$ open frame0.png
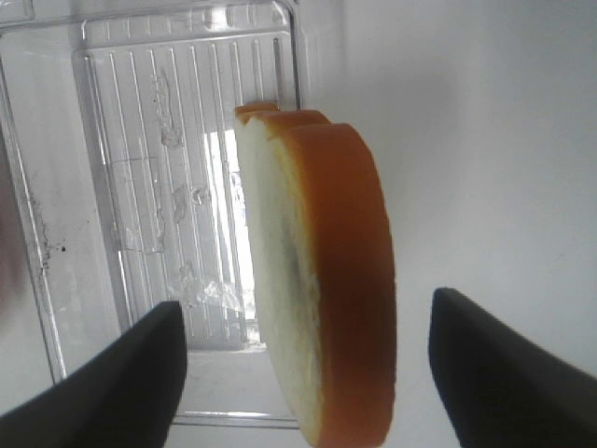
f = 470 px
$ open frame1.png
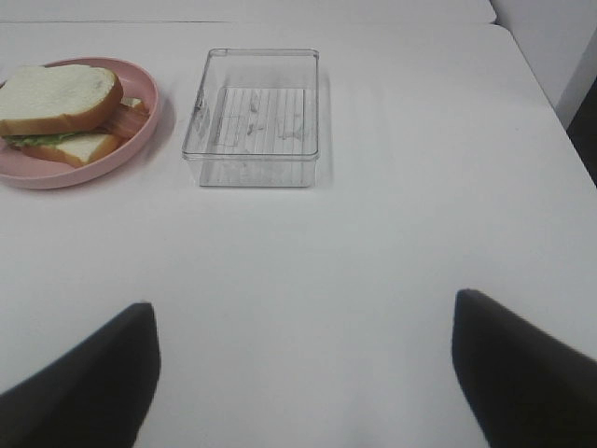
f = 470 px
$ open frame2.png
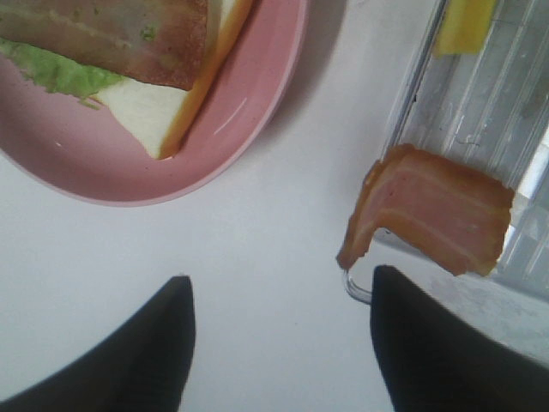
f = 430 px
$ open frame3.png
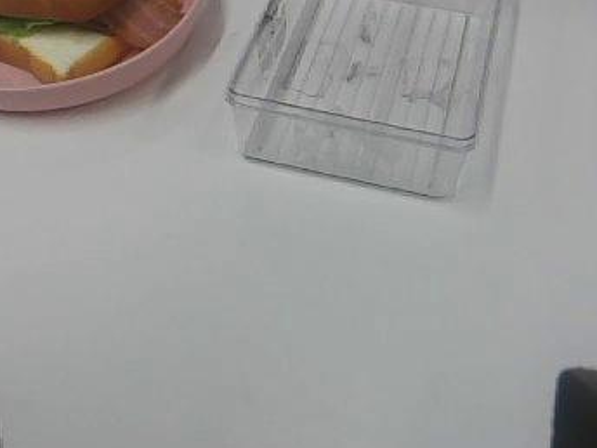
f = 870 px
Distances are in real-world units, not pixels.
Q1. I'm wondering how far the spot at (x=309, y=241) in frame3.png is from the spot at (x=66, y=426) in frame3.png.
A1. around 6.0 inches

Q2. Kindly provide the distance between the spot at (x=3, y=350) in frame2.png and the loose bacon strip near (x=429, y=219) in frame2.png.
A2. around 12.5 inches

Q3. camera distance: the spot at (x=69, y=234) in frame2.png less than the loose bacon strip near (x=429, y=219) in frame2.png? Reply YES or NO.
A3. NO

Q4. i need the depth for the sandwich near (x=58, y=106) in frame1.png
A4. around 18.9 inches

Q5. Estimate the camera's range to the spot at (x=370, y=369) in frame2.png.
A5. around 9.6 inches

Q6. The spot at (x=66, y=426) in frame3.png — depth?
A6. around 15.0 inches

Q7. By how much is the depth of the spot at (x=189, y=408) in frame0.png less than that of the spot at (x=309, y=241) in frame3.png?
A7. 6.6 inches

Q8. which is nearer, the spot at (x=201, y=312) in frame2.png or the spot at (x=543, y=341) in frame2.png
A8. the spot at (x=543, y=341) in frame2.png

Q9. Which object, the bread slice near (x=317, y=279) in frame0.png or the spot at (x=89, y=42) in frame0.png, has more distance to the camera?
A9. the spot at (x=89, y=42) in frame0.png

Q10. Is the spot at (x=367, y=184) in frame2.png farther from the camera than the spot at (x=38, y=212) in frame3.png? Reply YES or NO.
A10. NO

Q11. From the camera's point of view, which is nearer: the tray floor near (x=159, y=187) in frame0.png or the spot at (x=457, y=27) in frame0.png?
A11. the spot at (x=457, y=27) in frame0.png

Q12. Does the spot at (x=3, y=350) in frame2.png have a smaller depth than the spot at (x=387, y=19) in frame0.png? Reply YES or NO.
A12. NO

